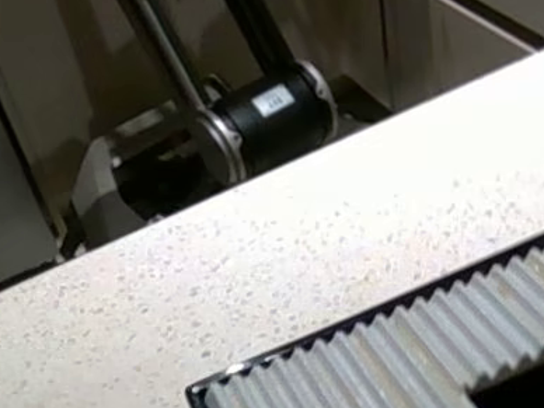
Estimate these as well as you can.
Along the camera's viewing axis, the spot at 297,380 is 196 millimetres out.
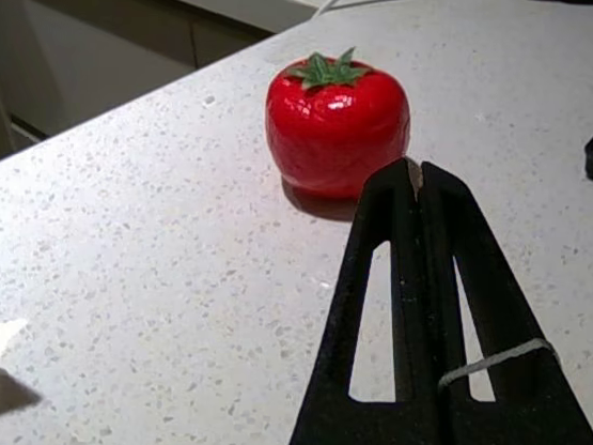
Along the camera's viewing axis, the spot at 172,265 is 343 millimetres out.
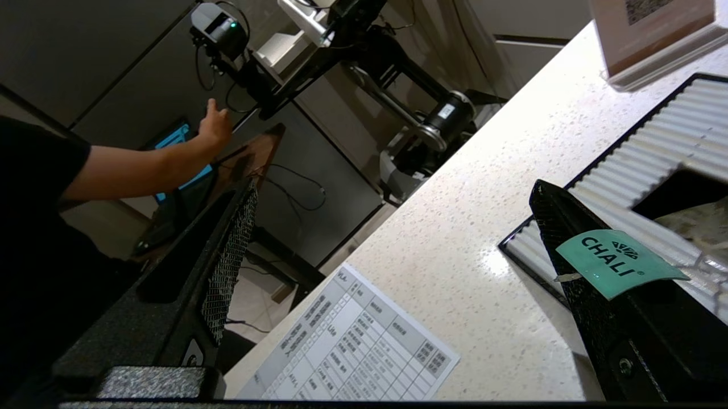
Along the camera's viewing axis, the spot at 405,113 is 1257 millimetres out.
